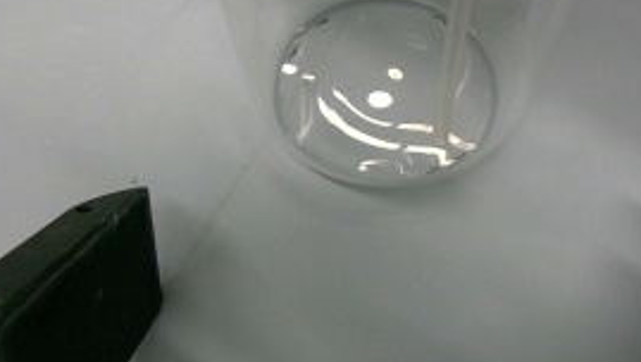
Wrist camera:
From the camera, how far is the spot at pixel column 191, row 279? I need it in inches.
3.9in.
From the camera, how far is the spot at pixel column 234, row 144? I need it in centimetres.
11.1cm.
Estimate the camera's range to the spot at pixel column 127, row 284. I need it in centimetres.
7.4cm.
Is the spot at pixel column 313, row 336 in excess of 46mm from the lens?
Yes.
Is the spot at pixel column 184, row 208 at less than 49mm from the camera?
No.
